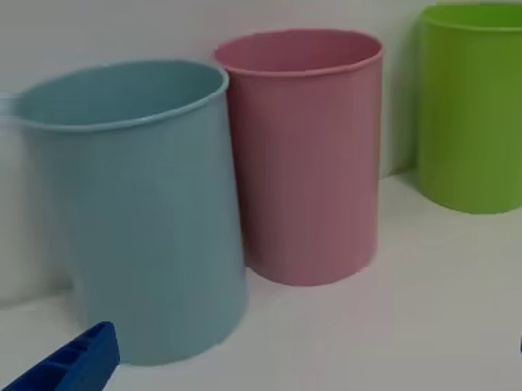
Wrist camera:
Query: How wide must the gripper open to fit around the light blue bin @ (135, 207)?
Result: 149 mm
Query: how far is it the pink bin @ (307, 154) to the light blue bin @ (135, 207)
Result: 156 mm
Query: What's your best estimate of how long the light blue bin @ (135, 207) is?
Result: 265 mm
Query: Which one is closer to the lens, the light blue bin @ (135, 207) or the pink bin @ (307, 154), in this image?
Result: the light blue bin
